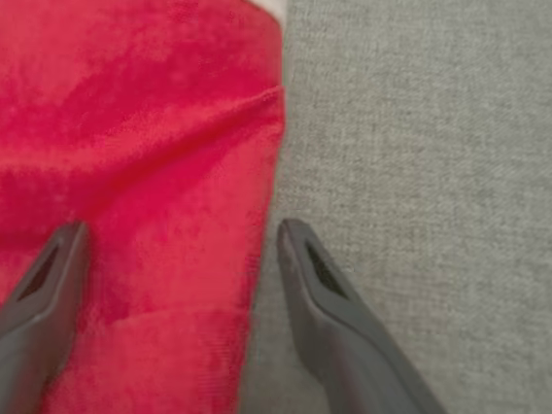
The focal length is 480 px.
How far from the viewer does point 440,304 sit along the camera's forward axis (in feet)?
0.303

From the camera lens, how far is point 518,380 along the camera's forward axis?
0.278ft

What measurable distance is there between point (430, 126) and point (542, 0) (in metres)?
0.050

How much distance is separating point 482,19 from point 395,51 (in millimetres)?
23

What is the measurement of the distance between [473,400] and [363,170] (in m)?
0.049

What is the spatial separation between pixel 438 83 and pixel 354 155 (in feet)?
0.093

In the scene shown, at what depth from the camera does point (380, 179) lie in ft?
0.352

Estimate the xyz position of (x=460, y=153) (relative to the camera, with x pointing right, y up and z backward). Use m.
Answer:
(0.038, 0.011, -0.109)

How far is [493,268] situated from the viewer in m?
0.096

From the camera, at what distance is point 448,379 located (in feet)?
0.281

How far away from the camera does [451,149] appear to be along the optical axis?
11.0cm

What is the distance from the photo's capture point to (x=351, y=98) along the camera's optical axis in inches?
4.71

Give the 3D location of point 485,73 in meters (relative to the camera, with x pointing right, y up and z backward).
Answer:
(0.048, 0.031, -0.120)

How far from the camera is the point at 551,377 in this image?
85 millimetres

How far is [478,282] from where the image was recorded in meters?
0.094

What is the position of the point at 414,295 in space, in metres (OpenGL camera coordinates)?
(0.025, -0.017, -0.094)
